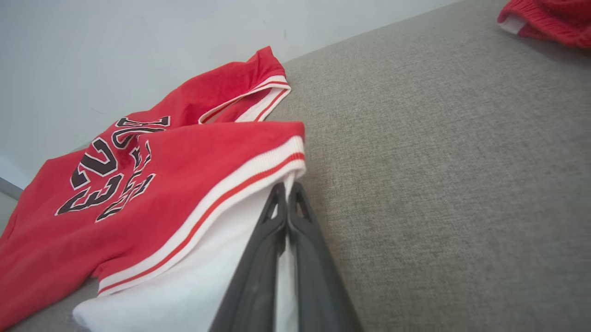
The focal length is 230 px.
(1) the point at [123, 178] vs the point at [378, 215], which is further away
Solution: point at [123, 178]
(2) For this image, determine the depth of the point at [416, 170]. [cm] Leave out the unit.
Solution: 12.6
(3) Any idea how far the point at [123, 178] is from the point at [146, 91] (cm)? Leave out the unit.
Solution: 43.5
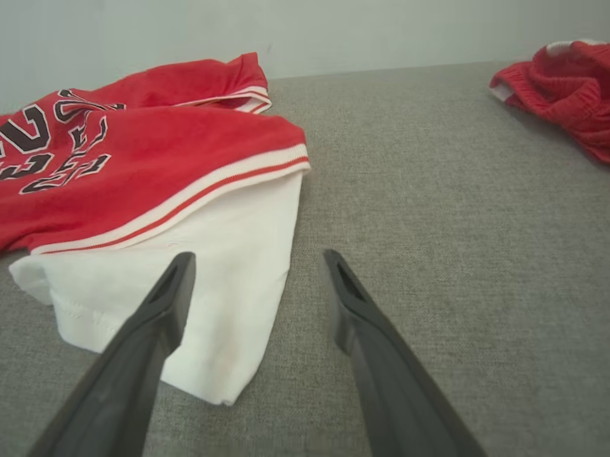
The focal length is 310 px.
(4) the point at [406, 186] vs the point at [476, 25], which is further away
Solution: point at [476, 25]
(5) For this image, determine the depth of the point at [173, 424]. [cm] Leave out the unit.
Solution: 10.8
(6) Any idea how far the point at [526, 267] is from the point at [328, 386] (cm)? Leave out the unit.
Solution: 10.9
